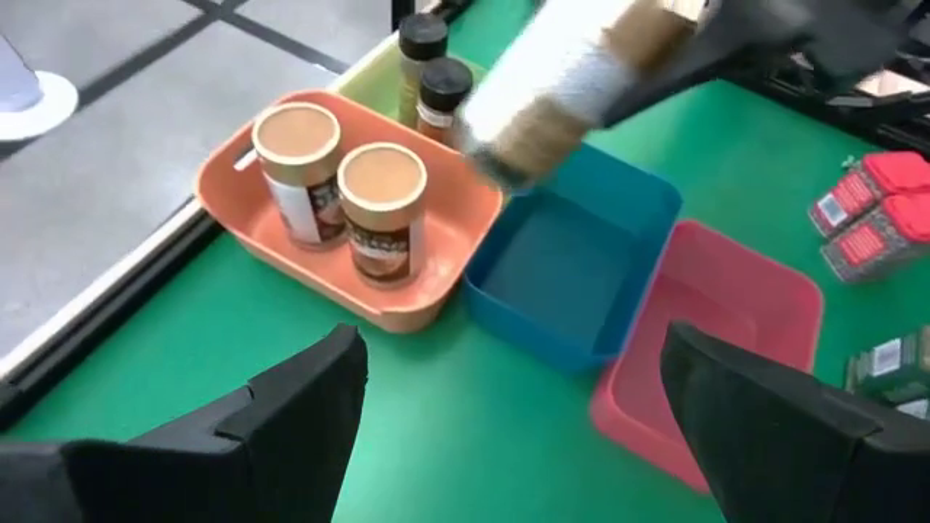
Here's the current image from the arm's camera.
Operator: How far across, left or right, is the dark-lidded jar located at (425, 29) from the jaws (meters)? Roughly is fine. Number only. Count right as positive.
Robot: -0.05
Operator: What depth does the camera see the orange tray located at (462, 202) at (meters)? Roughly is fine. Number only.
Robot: 0.41
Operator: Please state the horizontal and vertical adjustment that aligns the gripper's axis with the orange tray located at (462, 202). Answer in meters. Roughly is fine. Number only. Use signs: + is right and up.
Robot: [-0.02, -0.03]
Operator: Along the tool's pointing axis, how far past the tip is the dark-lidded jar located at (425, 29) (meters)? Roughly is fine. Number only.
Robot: 0.36
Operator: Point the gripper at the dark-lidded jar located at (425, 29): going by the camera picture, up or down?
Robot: up
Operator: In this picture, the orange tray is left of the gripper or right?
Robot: left
